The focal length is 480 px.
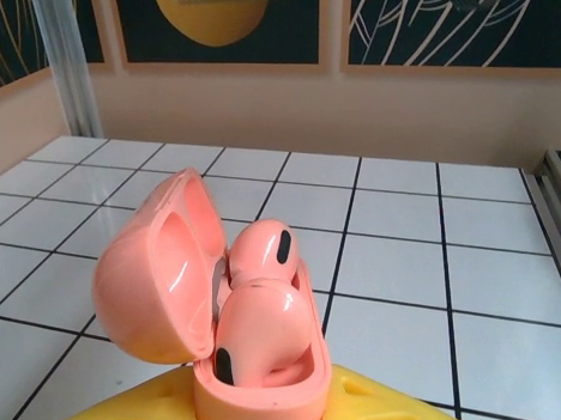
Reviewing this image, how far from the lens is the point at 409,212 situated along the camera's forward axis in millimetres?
549

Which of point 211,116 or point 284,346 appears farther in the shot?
point 211,116

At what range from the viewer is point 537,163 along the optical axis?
2.271ft

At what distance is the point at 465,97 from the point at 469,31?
8.6 cm

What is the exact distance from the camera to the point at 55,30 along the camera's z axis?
725 mm

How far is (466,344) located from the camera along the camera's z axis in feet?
1.25

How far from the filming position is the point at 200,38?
709 mm

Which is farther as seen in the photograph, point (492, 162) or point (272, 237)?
point (492, 162)

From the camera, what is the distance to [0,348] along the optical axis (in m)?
0.38

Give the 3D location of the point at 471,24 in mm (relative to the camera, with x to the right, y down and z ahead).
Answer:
(241, -236, 625)

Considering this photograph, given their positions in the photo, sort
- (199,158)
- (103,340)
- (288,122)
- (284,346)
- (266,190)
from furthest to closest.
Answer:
1. (288,122)
2. (199,158)
3. (266,190)
4. (103,340)
5. (284,346)

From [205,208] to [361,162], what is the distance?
0.57 metres

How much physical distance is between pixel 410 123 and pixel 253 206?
28.4 centimetres

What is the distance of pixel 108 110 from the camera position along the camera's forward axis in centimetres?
80.7

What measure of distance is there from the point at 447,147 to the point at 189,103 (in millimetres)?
401

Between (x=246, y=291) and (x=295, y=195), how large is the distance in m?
0.51

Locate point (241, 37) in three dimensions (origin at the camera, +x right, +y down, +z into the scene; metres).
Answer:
(-0.058, -0.252, 0.696)

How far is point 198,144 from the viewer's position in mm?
795

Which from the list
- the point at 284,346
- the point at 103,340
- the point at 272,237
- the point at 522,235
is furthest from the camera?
the point at 522,235

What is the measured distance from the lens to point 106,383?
0.35 meters

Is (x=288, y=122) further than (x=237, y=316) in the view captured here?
Yes

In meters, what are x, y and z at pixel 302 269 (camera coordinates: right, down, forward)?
(0.005, 0.013, 0.104)

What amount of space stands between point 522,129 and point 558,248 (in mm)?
245
